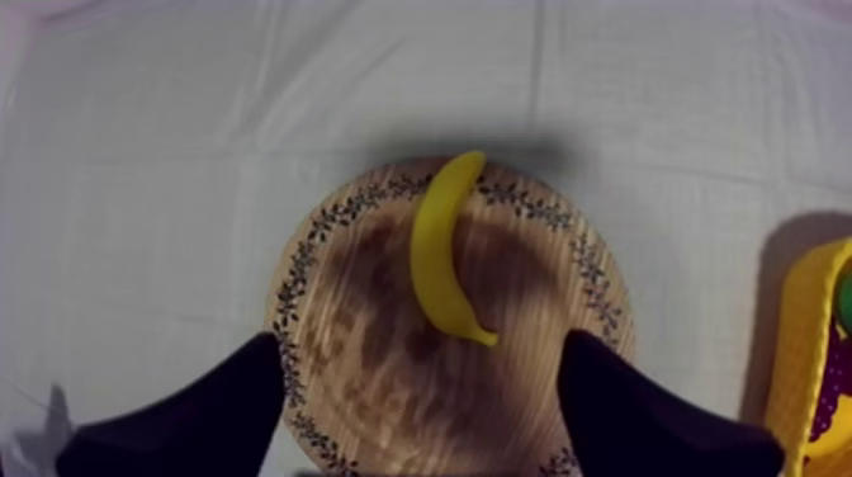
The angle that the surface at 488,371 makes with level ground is 2°.
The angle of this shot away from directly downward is 11°.
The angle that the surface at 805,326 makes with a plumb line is 13°.
